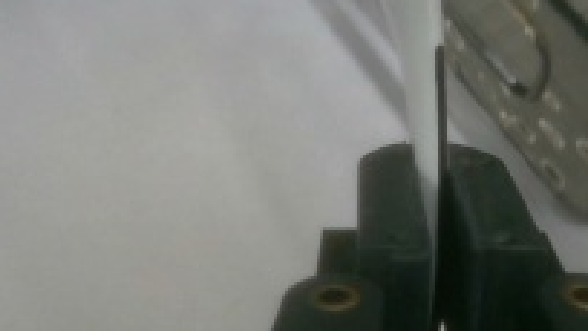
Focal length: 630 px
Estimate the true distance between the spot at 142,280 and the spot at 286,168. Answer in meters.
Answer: 0.055
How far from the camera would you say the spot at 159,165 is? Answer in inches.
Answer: 8.3
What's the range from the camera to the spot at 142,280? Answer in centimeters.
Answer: 19.8
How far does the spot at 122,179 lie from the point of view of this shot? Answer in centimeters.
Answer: 21.2
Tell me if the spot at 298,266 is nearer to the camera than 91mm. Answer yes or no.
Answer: no
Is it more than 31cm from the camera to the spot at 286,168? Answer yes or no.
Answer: no
